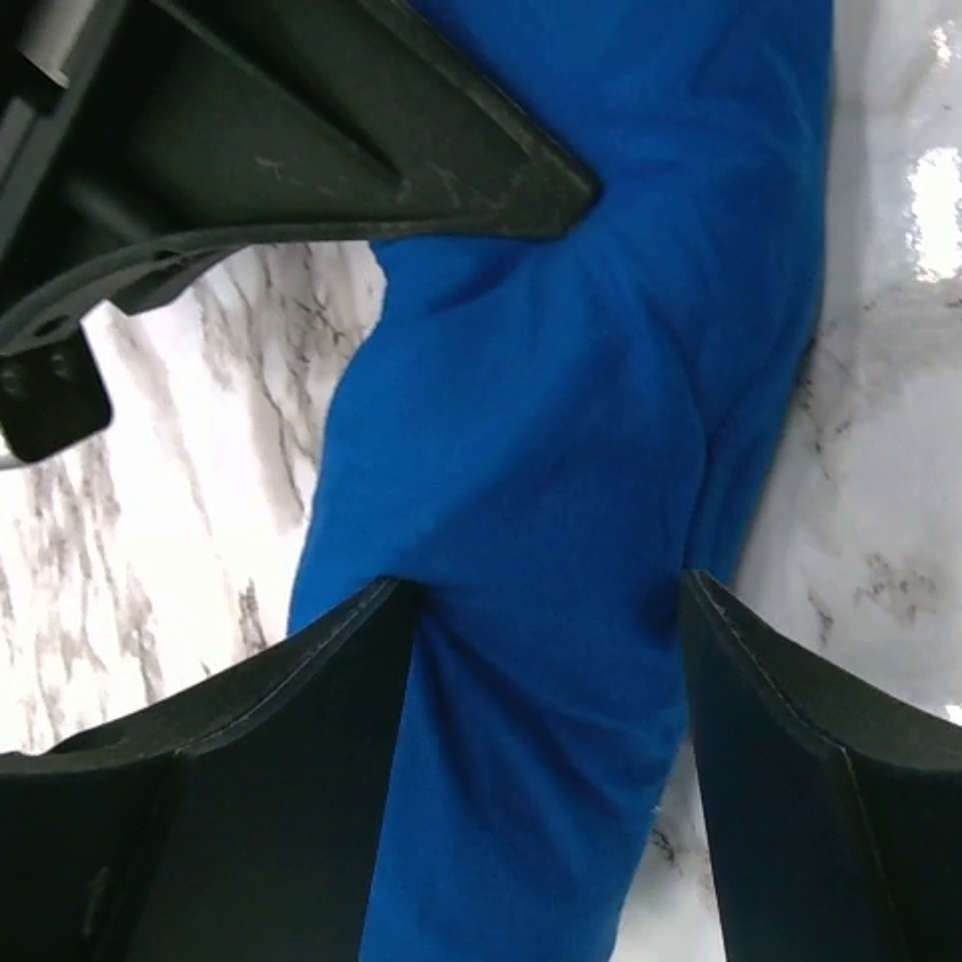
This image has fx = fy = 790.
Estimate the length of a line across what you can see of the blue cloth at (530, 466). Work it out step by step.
Real size ≈ 9.0 cm
Opposite edges: (327, 423), (751, 514)
Size in the image = √((751 − 327)² + (514 − 423)²) = 434 px
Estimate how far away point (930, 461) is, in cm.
15.7
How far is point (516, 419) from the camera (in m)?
0.141
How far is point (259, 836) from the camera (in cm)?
7.9
